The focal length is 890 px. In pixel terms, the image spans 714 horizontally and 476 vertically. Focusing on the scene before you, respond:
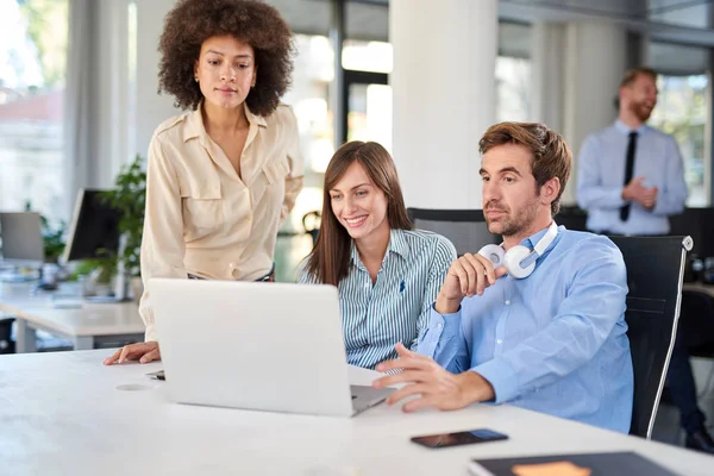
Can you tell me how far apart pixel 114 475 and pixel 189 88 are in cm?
194

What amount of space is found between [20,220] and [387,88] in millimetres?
4985

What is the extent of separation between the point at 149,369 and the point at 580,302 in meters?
0.97

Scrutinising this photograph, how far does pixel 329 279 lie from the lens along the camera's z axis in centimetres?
240

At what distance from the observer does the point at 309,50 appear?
30.0ft

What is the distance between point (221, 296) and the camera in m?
1.51

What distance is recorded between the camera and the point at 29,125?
802 centimetres

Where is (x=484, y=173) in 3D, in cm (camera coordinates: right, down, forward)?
(30, -15, 209)

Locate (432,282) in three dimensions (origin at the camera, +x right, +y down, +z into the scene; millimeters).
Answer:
(201, 119, 2373)

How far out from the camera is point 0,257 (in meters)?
7.35

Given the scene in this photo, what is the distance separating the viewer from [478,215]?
2621 millimetres

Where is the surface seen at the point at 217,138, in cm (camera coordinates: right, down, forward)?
(-44, -32, 283)

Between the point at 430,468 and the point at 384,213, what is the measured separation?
4.21ft

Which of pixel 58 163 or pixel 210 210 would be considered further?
pixel 58 163

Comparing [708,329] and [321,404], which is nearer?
[321,404]

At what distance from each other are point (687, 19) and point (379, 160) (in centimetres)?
875

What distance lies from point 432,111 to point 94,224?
192cm

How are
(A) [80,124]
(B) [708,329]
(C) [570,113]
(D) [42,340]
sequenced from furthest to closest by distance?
(C) [570,113] → (A) [80,124] → (D) [42,340] → (B) [708,329]

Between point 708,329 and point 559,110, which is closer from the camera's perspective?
point 708,329

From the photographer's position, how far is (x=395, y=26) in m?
4.84

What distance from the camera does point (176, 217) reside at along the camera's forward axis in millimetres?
2672

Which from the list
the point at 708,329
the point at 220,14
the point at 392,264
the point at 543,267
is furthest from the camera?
the point at 708,329

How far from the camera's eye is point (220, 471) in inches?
49.1
